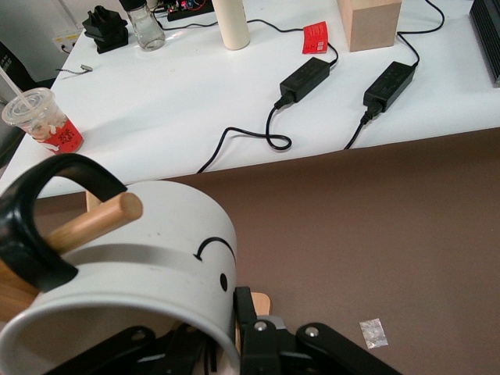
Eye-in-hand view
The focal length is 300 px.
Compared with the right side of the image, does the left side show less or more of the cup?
more
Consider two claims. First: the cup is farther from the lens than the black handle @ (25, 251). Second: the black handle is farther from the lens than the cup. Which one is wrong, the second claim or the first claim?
the second claim
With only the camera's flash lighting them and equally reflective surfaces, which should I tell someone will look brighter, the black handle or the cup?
the black handle
